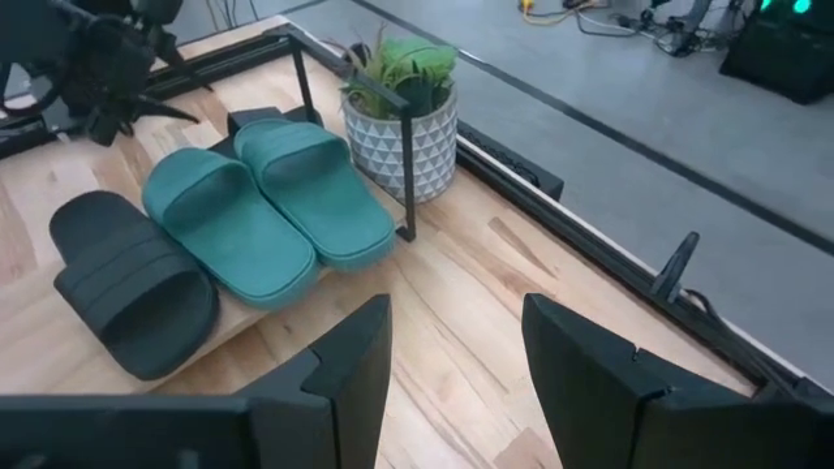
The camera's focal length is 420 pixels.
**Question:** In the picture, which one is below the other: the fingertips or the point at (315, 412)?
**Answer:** the point at (315, 412)

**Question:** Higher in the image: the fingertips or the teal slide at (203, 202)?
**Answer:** the teal slide at (203, 202)

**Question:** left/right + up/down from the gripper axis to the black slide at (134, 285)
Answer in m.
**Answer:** left by 0.245 m; down by 0.105 m

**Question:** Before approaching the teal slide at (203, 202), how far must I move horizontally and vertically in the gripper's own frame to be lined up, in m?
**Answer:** left by 0.224 m; down by 0.061 m

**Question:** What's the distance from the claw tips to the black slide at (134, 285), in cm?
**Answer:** 34.2 cm

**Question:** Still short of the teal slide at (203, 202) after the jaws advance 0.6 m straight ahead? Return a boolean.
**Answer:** false

